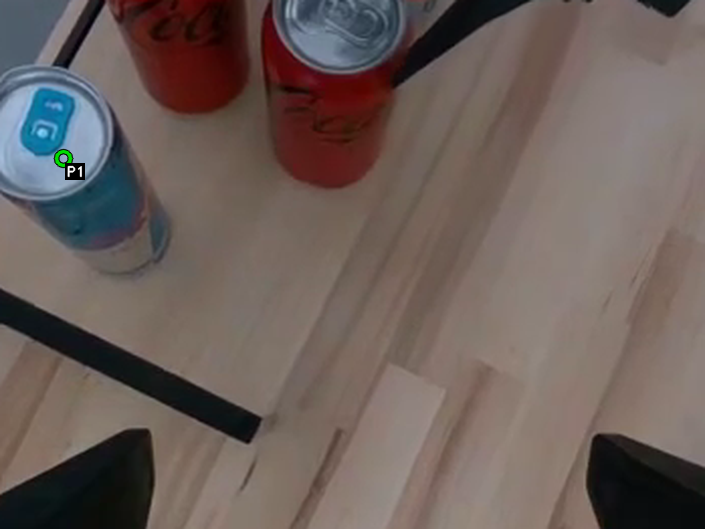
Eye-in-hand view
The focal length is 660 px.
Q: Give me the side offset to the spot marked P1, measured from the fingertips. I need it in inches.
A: Left: 4.3 inches
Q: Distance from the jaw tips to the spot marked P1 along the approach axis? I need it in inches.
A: 6.0 inches
